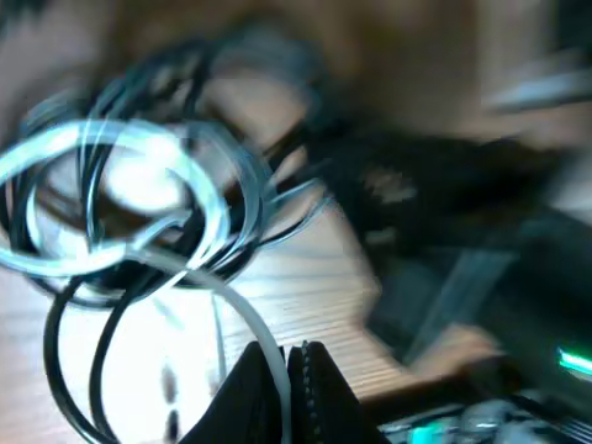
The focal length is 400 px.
Query: Which is farther away in this picture, the point at column 482, row 365 or the point at column 16, row 329?
Result: The point at column 482, row 365
Query: Taking depth into account, what's the distance between the point at column 327, row 361 and the point at column 482, row 312 in inches? No need to be exact.
Result: 3 inches
Query: distance the point at column 16, row 329 and the point at column 482, row 365
(in inches) No need to be exact.
Result: 12 inches
Query: How far back from the lens is the point at column 307, row 106 in inches? No need to be exact.
Result: 7 inches
Query: Need depth of the point at column 252, row 280 from the camera. (in inches) No need to be exact.
Result: 9 inches
